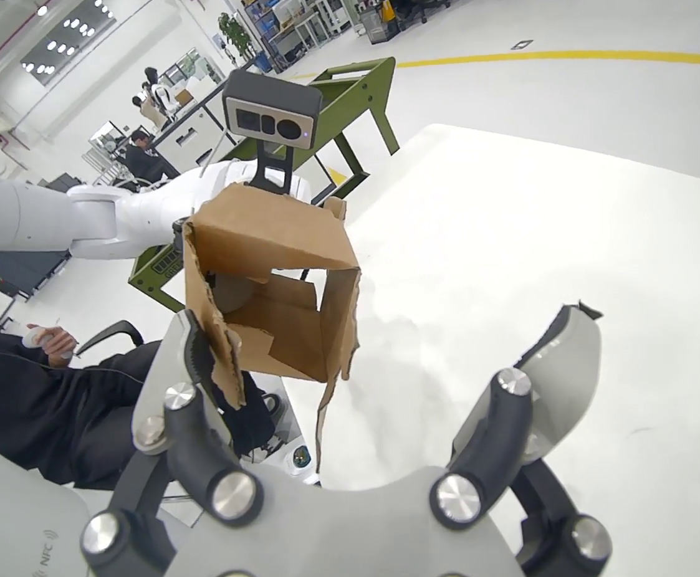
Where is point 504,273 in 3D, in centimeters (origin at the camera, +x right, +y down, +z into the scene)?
(20.3, -1.9, 39.6)

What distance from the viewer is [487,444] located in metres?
0.064

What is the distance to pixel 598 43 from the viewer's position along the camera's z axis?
1634mm

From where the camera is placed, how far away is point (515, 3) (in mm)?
2621

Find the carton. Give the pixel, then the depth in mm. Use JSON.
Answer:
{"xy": [268, 249], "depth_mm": 151}

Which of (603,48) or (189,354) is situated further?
(603,48)

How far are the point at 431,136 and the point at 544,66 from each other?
182.5 cm

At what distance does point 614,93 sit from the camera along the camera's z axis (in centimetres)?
135.0

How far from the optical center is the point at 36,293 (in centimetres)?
398.7

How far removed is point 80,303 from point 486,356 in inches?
169.76

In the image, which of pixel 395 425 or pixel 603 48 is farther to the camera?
pixel 603 48

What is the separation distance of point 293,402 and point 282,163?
35.4 cm

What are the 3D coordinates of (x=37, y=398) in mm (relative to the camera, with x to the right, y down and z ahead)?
(-830, 291, 740)

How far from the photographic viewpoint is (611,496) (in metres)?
0.227

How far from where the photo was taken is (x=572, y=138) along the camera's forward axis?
4.359ft

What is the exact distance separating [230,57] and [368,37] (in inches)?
102.05

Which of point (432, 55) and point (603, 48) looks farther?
point (432, 55)

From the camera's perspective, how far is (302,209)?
19.7cm
